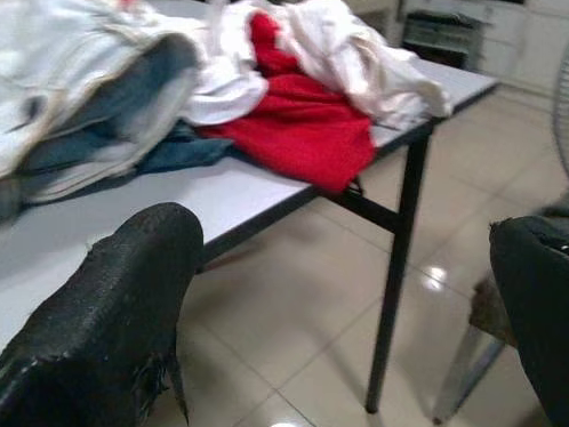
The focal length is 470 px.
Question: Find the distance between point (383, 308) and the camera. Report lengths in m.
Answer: 0.818 metres

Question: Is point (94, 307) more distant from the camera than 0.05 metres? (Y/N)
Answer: Y

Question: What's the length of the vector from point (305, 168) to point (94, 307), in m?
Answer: 0.287 metres

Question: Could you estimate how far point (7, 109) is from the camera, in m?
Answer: 0.271 metres

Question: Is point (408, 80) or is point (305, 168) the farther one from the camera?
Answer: point (408, 80)

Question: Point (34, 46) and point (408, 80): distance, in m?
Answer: 0.303 metres

